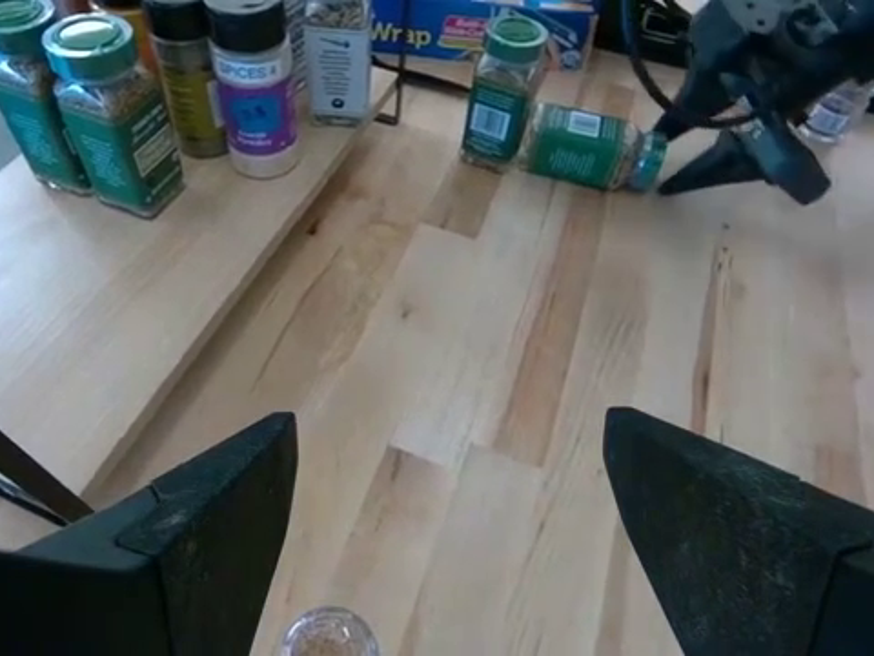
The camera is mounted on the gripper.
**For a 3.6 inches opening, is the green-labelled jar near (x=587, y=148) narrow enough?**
yes

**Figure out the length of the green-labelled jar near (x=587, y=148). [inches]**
4.2 inches end to end.

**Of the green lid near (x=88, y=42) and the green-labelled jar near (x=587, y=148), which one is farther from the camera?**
the green-labelled jar

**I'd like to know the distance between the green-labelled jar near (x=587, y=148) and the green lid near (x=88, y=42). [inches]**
About 13.6 inches apart.

